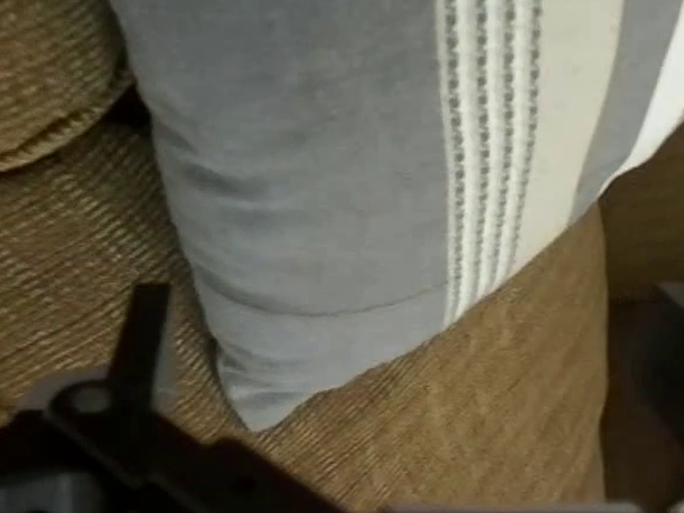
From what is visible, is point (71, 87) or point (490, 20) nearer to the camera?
point (490, 20)

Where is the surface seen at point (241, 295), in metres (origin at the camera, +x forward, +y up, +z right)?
(0.263, -0.012, -0.031)

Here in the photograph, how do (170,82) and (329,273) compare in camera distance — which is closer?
(170,82)

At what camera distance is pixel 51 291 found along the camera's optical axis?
27.9 centimetres

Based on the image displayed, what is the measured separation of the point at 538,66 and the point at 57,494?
0.512 feet

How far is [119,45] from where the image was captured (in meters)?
0.240

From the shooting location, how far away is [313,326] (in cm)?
26.6

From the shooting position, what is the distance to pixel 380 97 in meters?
0.201

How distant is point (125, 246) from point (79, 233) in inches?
0.62

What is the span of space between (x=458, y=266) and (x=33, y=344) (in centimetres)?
14.4

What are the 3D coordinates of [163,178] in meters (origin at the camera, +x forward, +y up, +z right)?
(0.254, 0.024, -0.054)

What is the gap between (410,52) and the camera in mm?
194

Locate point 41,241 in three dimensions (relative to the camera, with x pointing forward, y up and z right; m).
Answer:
(0.272, 0.005, -0.098)

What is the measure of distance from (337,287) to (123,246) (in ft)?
0.254

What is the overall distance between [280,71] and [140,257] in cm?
10.9

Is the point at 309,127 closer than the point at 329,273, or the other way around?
the point at 309,127

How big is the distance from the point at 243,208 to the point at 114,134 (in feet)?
0.199

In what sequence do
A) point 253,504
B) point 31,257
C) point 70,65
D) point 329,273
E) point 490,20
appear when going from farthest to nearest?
point 31,257
point 329,273
point 70,65
point 490,20
point 253,504

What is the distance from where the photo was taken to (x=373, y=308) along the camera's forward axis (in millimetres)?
260

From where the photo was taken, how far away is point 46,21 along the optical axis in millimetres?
211

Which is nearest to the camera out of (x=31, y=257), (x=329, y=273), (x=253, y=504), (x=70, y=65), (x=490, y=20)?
(x=253, y=504)

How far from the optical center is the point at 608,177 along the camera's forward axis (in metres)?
0.283

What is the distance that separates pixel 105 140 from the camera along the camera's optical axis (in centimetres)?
26.7
